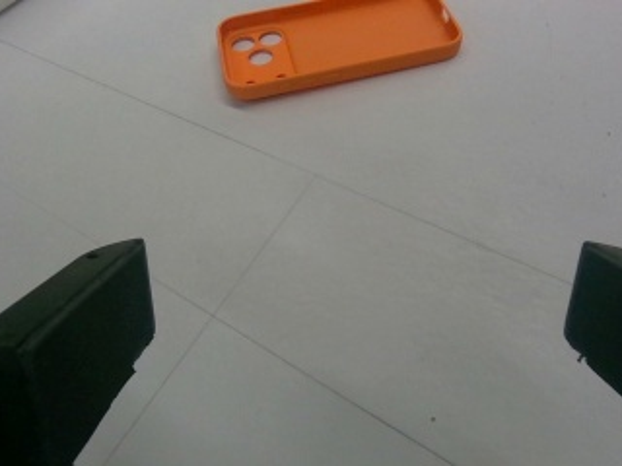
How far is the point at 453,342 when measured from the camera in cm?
18.1

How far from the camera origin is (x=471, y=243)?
20.3cm

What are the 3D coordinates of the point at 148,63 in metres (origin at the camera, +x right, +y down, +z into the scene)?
(-0.115, -0.121, 0.300)

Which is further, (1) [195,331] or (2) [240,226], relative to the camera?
(2) [240,226]

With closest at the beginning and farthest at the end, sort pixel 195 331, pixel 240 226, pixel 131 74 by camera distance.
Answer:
1. pixel 195 331
2. pixel 240 226
3. pixel 131 74

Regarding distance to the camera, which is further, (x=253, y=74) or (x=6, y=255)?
(x=253, y=74)

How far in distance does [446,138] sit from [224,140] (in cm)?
12.9

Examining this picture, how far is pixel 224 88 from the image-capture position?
10.91 inches

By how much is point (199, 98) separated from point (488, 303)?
213mm

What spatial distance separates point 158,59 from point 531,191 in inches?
10.17

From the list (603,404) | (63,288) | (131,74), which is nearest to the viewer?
(63,288)

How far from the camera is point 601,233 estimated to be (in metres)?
0.197

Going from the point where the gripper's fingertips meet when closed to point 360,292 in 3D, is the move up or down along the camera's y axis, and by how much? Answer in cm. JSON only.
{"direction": "down", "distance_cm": 2.1}

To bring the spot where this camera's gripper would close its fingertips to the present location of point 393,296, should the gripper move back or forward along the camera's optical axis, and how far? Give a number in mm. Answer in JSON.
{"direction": "forward", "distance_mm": 82}

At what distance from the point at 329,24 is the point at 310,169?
12.7 cm

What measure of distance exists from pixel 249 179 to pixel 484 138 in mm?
133

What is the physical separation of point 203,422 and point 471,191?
0.168m

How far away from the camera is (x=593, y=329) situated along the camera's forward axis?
84 millimetres

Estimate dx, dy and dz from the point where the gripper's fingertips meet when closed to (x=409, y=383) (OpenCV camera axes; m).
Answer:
(0.030, 0.056, 0.063)

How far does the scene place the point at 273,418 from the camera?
17.5 centimetres

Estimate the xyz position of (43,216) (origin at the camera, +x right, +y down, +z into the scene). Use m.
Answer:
(-0.152, -0.009, 0.242)

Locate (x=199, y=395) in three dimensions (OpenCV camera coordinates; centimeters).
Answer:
(-4.8, 7.0, 18.4)

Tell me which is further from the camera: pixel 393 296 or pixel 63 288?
pixel 393 296

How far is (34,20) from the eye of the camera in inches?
13.47

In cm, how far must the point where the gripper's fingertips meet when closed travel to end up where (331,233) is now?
10.2

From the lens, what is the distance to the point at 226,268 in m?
0.212

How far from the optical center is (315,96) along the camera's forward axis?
264mm
